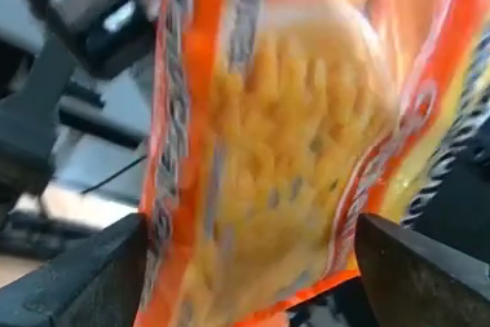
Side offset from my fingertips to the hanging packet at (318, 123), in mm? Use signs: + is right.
12

